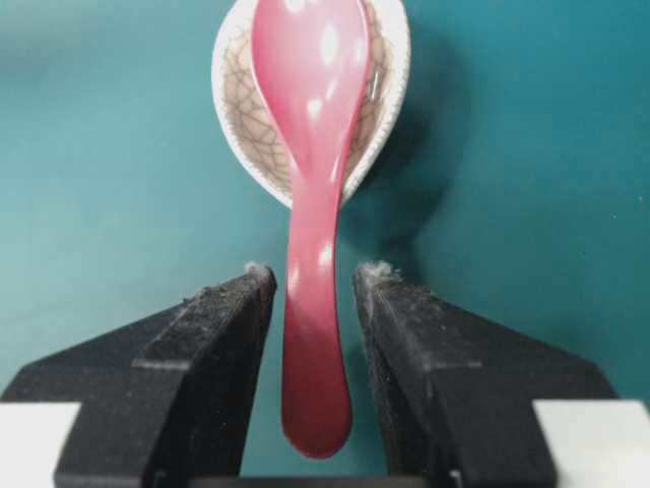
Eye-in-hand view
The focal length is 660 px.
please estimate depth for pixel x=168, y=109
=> It's roughly 246 mm from the lens.
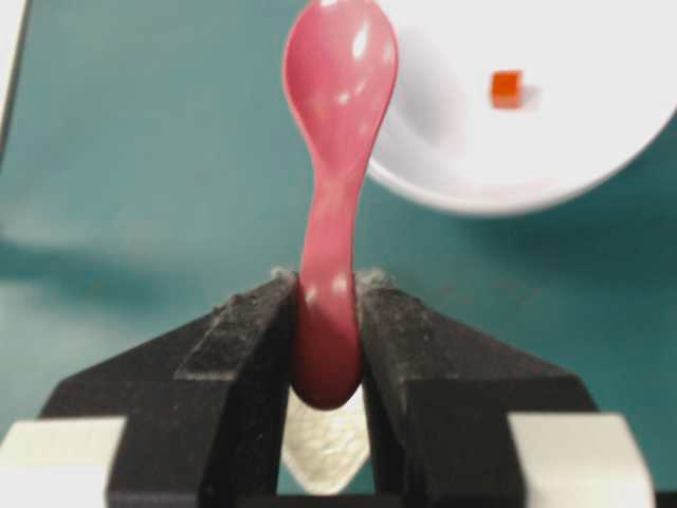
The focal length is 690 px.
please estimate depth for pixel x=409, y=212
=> It's roughly 351 mm from the lens.
